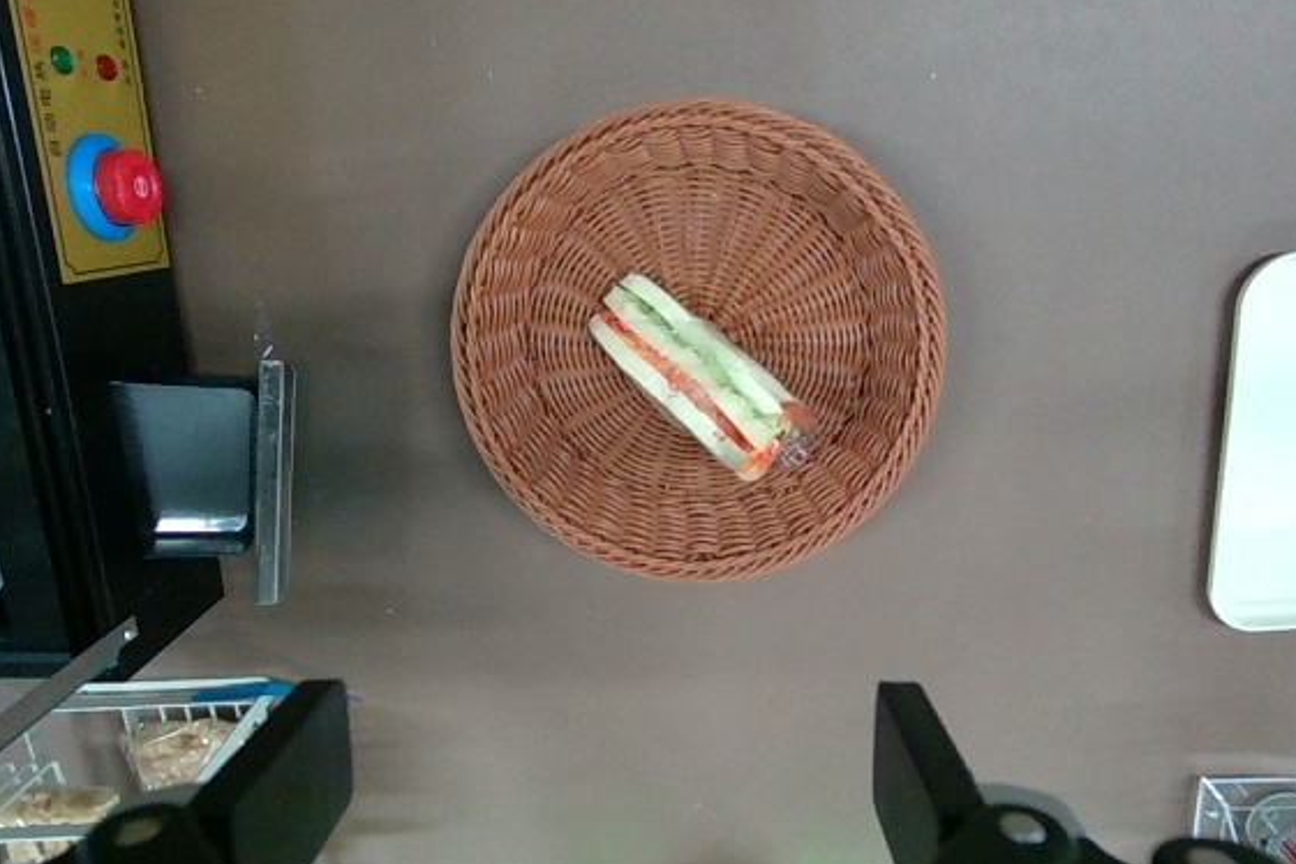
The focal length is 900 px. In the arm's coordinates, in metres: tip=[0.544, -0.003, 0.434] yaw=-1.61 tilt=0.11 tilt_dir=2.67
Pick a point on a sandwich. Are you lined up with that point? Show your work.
Sandwich: pixel (696, 375)
Where the gripper would land: (687, 337)
Offset right in the image ≈ 0.005 m
Offset up in the image ≈ -0.018 m
Image right, in the arm's axes = (cos(yaw), sin(yaw)) = (cos(-1.61), sin(-1.61)) = (-0.039, -0.999)
Image up, in the arm's axes = (-sin(yaw), cos(yaw)) = (0.999, -0.039)
Move = offset right * image right + offset up * image up = 0.005 * (-0.039, -0.999) + (-0.018) * (0.999, -0.039) = (-0.018, -0.004) m
Goal = tip + move = (0.544, -0.003) + (-0.018, -0.004) = (0.526, -0.007) m
Length of the move = sqrt((-0.018)^2 + (-0.004)^2) = 0.018 m
Lined up (within 0.02 m)? 0.018 < 0.02, so yes
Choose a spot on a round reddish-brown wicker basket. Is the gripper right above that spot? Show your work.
Round reddish-brown wicker basket: pixel (728, 199)
Where the gripper would land: (687, 337)
Offset right in the image ≈ 0.024 m
Offset up in the image ≈ 0.074 m
Image right, in the arm's axes = (cos(yaw), sin(yaw)) = (cos(-1.61), sin(-1.61)) = (-0.039, -0.999)
Image up, in the arm's axes = (-sin(yaw), cos(yaw)) = (0.999, -0.039)
Move = offset right * image right + offset up * image up = 0.024 * (-0.039, -0.999) + 0.074 * (0.999, -0.039) = (0.073, -0.027) m
Goal = tip + move = (0.544, -0.003) + (0.073, -0.027) = (0.617, -0.030) m
Length of the move = sqrt(0.073^2 + (-0.027)^2) = 0.078 m
Lined up (within 0.02 m)? 0.078 >= 0.02, so no
